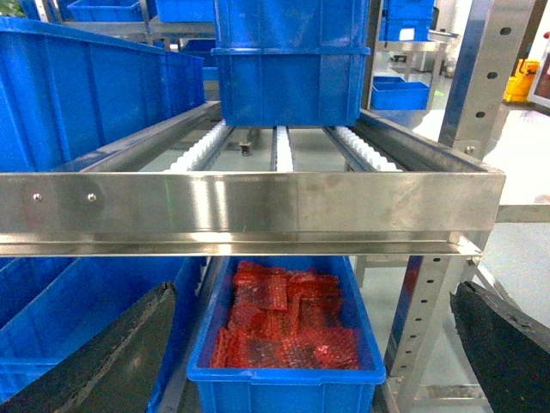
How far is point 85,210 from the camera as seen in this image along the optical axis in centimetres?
36.1

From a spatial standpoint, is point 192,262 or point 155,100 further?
point 192,262

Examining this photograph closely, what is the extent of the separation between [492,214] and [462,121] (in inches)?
5.92

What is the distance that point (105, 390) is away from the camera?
0.066 m

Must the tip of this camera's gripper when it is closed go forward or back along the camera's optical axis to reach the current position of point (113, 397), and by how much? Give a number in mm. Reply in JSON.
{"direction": "back", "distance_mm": 33}

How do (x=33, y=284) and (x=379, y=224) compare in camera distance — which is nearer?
(x=379, y=224)

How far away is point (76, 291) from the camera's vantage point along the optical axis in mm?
924

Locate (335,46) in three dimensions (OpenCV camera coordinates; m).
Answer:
(0.119, -0.366, 0.743)

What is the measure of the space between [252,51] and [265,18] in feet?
0.235

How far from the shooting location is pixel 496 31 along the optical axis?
0.399m

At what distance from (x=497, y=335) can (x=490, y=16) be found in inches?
17.44

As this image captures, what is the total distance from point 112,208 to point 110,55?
1.022 ft

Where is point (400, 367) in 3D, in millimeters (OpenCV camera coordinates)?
(256, 329, 737)

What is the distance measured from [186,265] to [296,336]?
1.203 ft

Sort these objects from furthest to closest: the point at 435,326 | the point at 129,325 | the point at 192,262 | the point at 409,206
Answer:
the point at 192,262 → the point at 435,326 → the point at 409,206 → the point at 129,325

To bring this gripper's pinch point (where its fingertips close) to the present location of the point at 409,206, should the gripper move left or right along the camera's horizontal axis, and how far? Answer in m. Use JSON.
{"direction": "right", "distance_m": 0.128}

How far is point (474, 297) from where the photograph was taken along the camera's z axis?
0.091m

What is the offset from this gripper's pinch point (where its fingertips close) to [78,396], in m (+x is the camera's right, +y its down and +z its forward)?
(-0.044, 0.009, -0.042)

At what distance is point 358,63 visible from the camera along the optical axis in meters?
0.756

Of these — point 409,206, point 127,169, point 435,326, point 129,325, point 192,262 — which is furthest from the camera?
point 192,262

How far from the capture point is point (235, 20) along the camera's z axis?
2.406ft

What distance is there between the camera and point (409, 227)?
0.376 m

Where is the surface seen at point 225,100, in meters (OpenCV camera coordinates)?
(-0.129, -0.267, 0.803)

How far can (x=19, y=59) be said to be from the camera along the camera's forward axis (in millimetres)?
358

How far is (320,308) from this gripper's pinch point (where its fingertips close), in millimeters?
844

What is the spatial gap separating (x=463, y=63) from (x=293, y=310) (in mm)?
637
